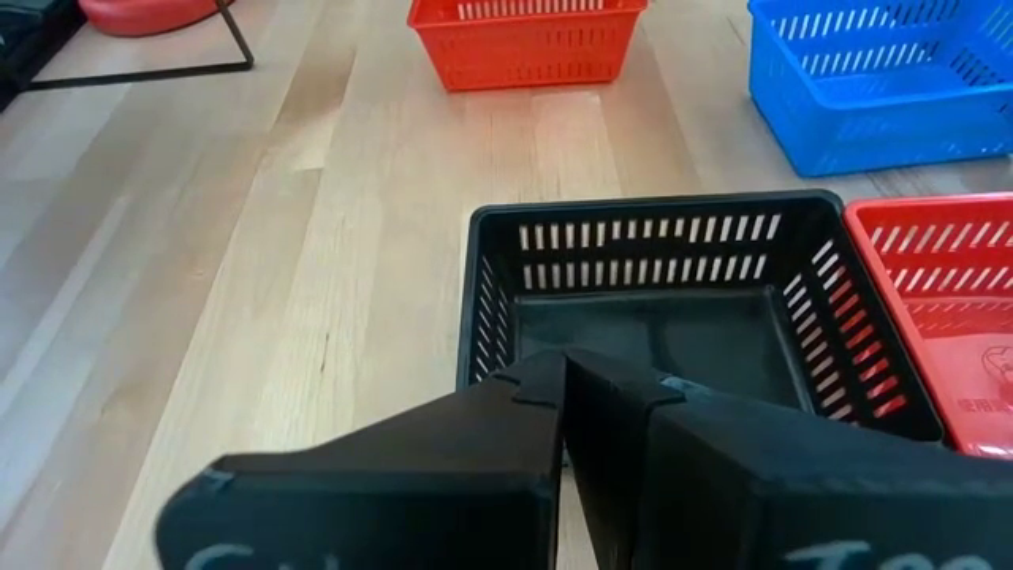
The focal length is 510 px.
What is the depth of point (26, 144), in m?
0.41
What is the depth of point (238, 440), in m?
0.24
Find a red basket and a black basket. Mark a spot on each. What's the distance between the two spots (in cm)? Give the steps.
Red basket: at (500, 41), depth ≈ 35.9 cm
Black basket: at (713, 287), depth ≈ 26.5 cm
Offset across the image ≈ 20.6 cm
Depth offset = 35.9 - 26.5 = 9.4 cm
Distance = √(offset across the image² + depth offset²) = √(20.6² + 9.4²) = 22.6 cm
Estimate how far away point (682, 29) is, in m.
0.44
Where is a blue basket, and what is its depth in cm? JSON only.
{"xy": [880, 73], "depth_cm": 37.2}
